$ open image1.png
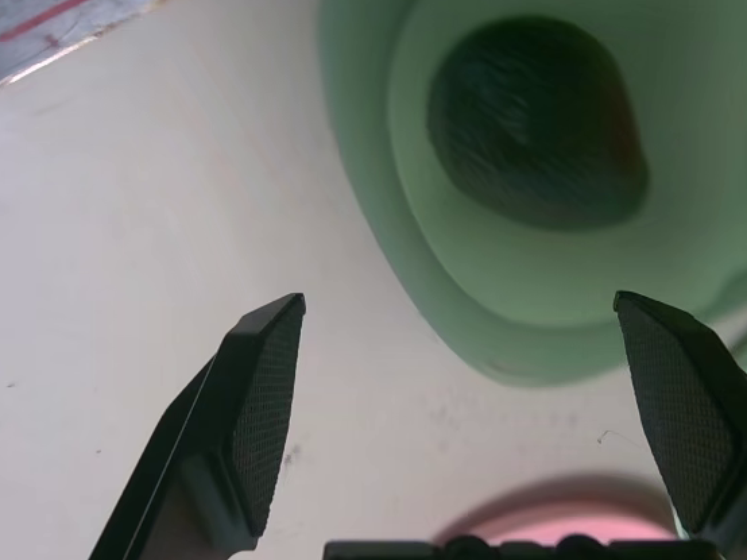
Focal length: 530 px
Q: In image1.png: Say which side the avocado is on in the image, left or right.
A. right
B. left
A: A. right
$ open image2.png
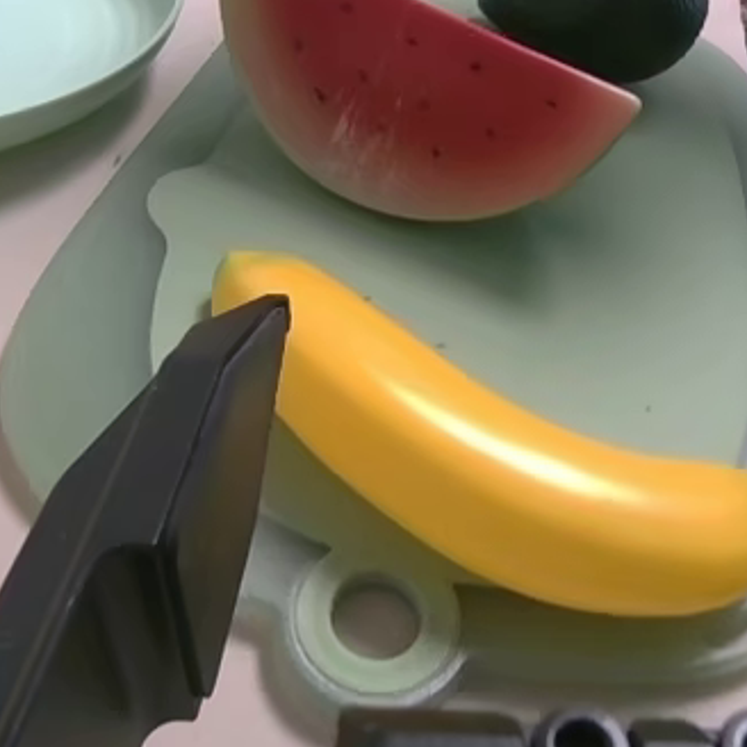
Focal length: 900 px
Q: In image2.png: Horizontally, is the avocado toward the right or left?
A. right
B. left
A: A. right
